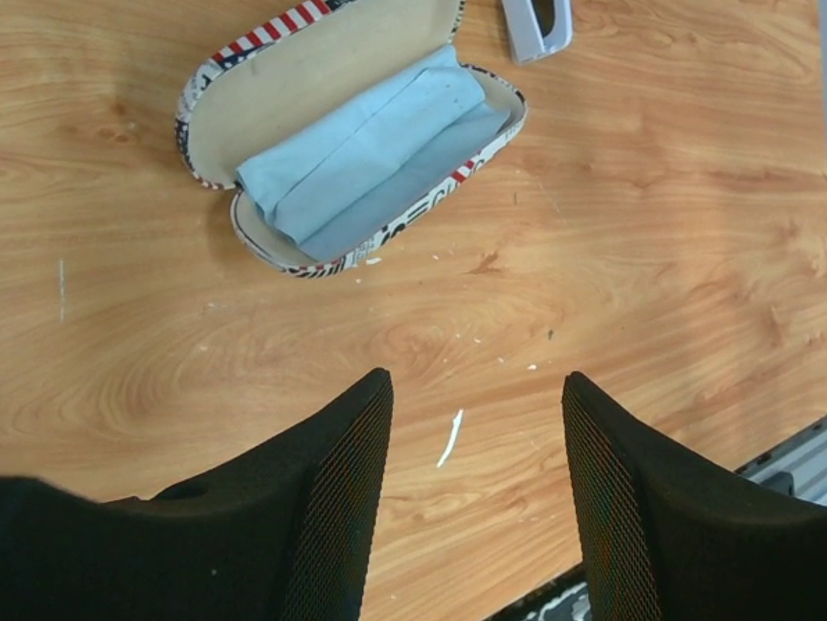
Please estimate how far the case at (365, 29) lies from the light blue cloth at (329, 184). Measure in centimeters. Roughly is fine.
7 cm
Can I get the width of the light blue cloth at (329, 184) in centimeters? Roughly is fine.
6 cm
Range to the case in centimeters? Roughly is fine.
26 cm
